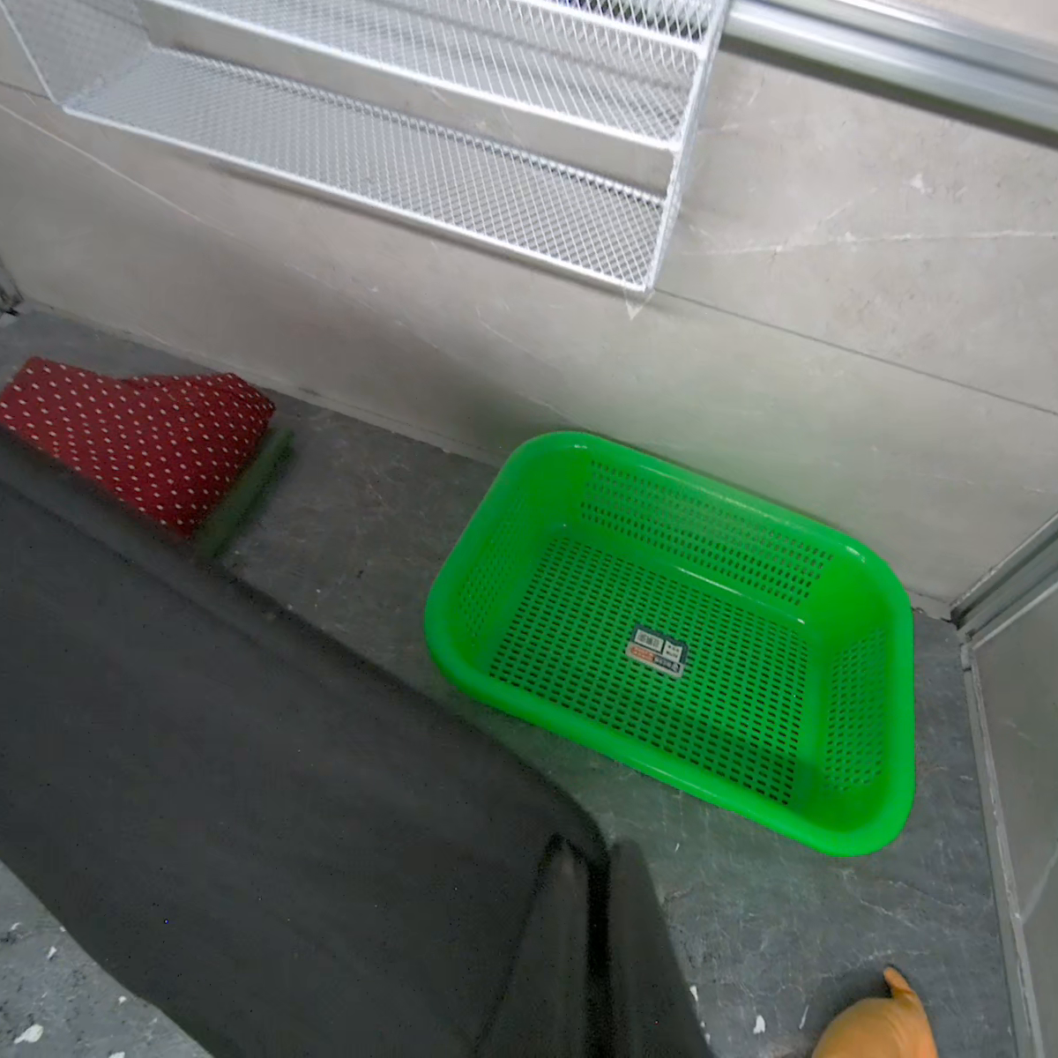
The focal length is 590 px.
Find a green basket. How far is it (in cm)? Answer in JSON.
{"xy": [649, 611], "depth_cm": 56.4}
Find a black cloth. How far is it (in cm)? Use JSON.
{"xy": [43, 703], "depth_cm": 11.8}
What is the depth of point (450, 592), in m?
0.444
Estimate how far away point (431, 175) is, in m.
0.411
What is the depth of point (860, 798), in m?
0.436
